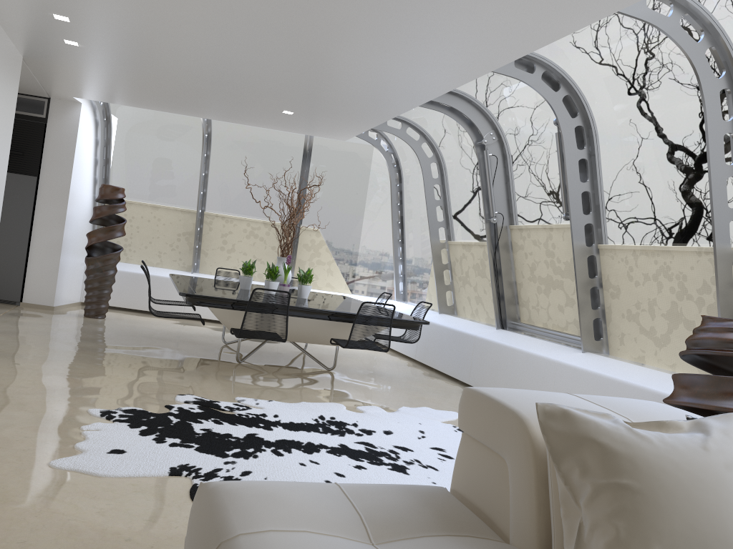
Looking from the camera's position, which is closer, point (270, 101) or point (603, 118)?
point (603, 118)

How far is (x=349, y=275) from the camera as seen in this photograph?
10613mm

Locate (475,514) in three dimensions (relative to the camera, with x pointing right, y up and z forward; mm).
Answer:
(374, -822, 2174)

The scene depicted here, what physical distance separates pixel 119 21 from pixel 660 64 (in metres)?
4.23

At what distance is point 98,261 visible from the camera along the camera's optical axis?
852 centimetres

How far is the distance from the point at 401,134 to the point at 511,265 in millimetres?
2442

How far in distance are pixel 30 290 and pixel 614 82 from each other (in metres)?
7.78

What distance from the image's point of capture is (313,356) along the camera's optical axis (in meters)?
8.07

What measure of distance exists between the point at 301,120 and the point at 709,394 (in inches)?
226

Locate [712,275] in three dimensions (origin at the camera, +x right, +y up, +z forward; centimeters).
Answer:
(256, -1, 469)

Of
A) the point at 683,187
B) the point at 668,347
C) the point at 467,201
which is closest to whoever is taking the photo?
the point at 683,187

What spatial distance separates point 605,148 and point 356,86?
2.34 meters

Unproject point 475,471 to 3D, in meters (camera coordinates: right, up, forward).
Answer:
(0.38, -0.69, 2.21)

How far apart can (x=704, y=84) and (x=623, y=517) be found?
11.9ft

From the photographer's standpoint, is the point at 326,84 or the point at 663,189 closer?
the point at 663,189

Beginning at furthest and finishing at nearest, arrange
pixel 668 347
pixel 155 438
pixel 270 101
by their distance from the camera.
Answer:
pixel 270 101 → pixel 668 347 → pixel 155 438

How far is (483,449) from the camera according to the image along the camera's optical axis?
7.19ft

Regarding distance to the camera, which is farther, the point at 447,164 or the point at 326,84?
the point at 447,164

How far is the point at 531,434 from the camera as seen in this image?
194cm

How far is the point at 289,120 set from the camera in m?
7.94

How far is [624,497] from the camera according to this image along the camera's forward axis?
5.15ft

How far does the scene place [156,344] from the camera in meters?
7.28

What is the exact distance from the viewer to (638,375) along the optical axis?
5051 mm
